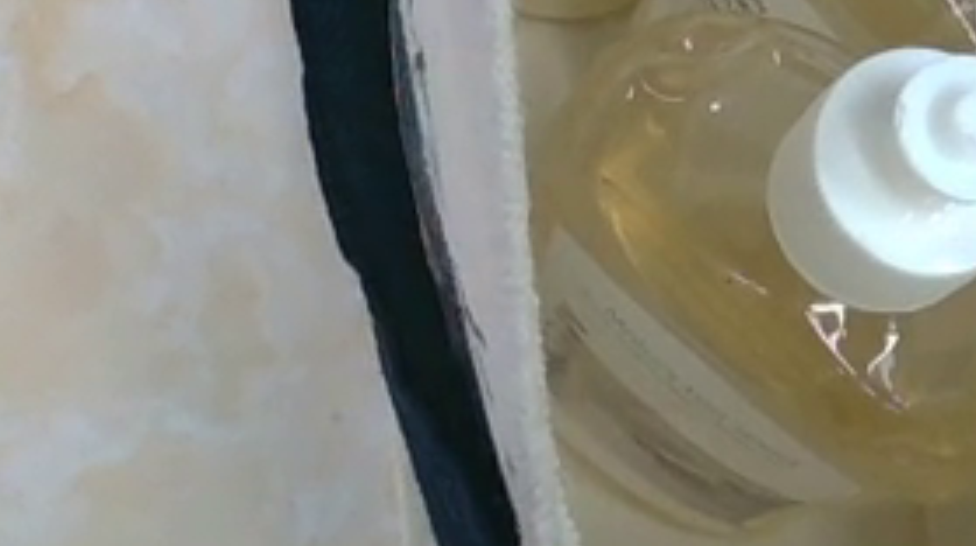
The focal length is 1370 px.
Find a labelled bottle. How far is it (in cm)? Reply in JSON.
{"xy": [795, 281], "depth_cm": 17.9}
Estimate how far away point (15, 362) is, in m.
0.319
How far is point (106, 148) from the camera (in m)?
0.330
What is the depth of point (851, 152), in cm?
16.1
